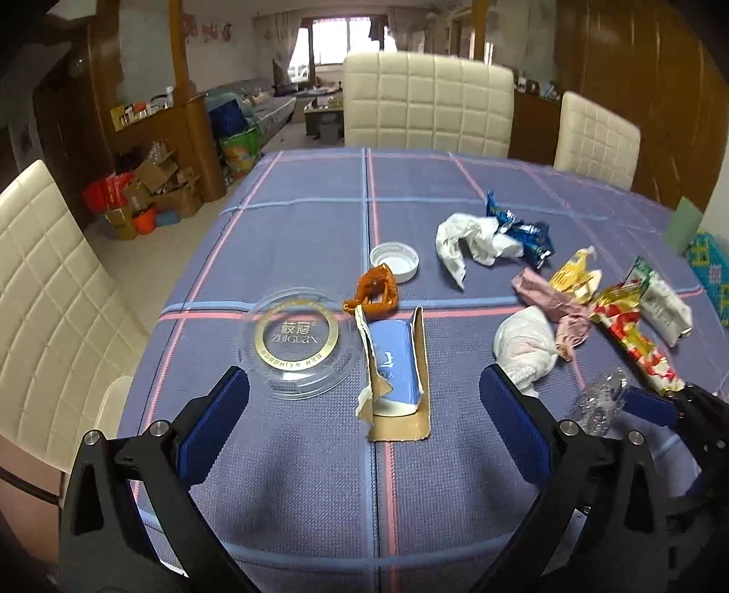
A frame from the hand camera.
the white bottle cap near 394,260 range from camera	22.8cm
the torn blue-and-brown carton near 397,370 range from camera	17.0cm
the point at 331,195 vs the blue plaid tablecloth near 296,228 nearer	the blue plaid tablecloth near 296,228
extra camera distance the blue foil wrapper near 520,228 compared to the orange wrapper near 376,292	3.4cm
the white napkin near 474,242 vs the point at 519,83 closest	the white napkin near 474,242
